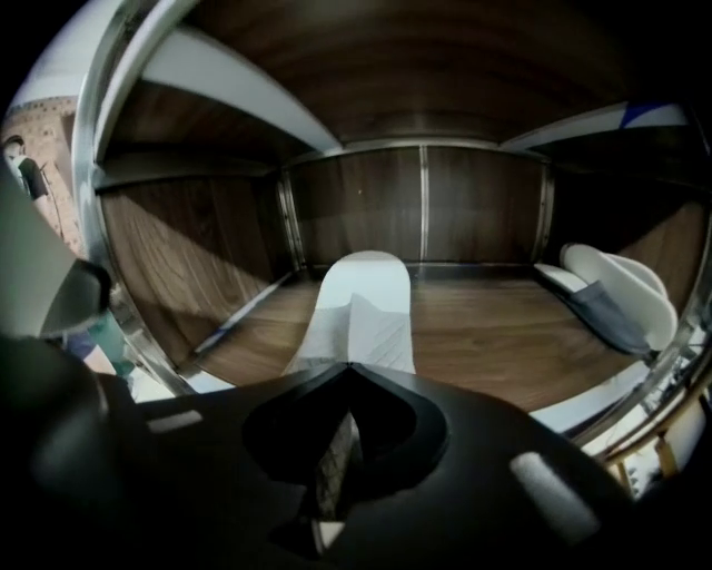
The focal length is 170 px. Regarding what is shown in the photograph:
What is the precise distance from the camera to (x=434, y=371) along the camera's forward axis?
14.7 centimetres

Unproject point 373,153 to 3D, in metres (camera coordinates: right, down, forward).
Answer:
(0.045, -0.299, 0.331)

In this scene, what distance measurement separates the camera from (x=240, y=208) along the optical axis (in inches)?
11.37

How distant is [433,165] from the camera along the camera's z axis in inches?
12.51

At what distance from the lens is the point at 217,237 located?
0.794 ft

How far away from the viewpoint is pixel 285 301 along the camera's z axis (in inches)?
12.29

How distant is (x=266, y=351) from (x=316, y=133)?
344 mm

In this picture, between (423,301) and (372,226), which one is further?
(372,226)

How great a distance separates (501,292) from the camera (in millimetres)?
246

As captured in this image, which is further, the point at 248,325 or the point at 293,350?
the point at 248,325

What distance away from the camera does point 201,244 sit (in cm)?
21.3

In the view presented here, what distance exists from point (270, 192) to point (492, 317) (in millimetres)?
525

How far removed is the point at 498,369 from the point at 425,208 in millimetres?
358

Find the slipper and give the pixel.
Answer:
[362,302]

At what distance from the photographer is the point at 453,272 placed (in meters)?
0.346

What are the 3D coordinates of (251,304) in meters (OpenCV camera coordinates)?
(-0.205, 0.045, 0.308)

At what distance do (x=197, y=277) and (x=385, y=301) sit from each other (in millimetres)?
282

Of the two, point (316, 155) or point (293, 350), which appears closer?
point (293, 350)
